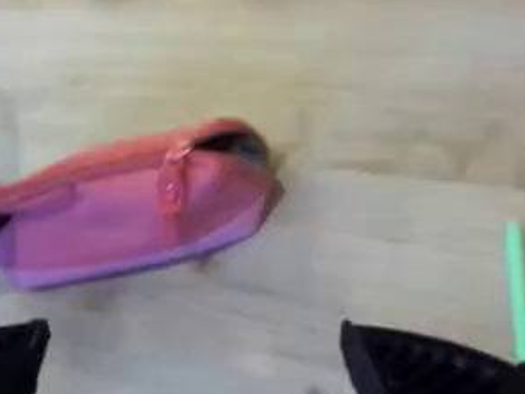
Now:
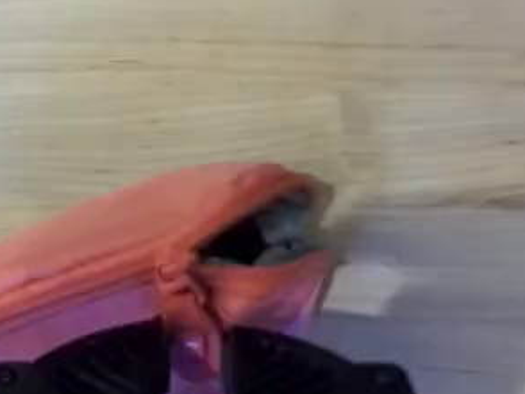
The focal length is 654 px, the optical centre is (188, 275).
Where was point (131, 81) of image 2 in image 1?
[188, 92]
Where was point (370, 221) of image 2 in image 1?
[301, 175]
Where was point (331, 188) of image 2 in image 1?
[283, 155]
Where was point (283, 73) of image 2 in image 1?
[269, 95]
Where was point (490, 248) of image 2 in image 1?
[361, 193]
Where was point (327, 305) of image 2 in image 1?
[271, 217]
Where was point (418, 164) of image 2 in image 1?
[331, 147]
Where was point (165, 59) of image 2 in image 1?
[208, 82]
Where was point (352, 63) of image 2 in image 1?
[306, 93]
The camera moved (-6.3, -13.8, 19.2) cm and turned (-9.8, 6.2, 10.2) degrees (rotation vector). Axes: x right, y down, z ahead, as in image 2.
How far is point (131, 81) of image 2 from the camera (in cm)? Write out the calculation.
In image 1: (188, 92)
Lens distortion: small
With the camera's turn undone = (188, 92) rotated by (9.8, -6.2, -10.2) degrees = (69, -28)
Shift in y = -28 - 81 = -109 px
Pixels from centre = -28 - 275 = -303 px
Depth = (focal length · move down - pixels from centre · move ahead) / shift = (654 · (-13.8) - (-303) · 19.2) / (-109) = (-9025.2 - (-5817.6)) / (-109) = -3207.6 / (-109) = 29.4 cm
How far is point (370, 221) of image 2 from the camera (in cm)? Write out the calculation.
In image 1: (301, 175)
Lens distortion: small
With the camera's turn undone = (301, 175) rotated by (9.8, -6.2, -10.2) degrees = (203, 46)
Shift in y = 46 - 221 = -175 px
Pixels from centre = 46 - 275 = -229 px
Depth = (focal length · move down - pixels from centre · move ahead) / shift = (654 · (-13.8) - (-229) · 19.2) / (-175) = (-9025.2 - (-4396.8)) / (-175) = -4628.4 / (-175) = 26.4 cm
